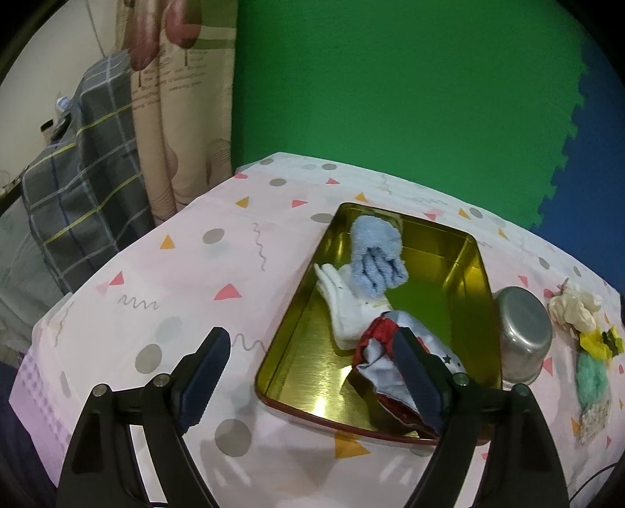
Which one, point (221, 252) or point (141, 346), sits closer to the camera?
point (141, 346)

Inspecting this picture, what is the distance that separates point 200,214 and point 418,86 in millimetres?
453

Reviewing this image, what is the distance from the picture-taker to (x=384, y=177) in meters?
0.450

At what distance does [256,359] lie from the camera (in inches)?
7.43

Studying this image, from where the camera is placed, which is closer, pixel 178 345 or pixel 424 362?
pixel 424 362

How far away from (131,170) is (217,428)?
71.6 cm

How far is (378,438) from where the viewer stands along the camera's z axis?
11.2 cm

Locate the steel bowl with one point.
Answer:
(523, 340)

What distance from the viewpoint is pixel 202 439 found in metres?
0.135

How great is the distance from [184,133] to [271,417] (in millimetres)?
461

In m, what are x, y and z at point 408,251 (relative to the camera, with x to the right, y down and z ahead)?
(0.125, -0.017, 0.290)

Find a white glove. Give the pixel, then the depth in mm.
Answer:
(343,304), 191 mm

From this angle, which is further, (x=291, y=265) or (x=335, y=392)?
(x=291, y=265)

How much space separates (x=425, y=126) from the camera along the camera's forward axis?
36.9 cm

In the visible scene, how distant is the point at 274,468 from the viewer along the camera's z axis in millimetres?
126

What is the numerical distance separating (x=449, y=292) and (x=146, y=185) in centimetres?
56.3

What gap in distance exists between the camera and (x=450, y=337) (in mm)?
204

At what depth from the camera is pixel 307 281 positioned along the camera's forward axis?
0.205 meters

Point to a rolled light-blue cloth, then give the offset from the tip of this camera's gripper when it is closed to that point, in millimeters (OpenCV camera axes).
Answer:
[375, 258], offset (55, -41, 70)

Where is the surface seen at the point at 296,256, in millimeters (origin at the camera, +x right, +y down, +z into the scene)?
(-16, -9, 278)

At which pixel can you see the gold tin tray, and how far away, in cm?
(476, 281), 21.4 cm
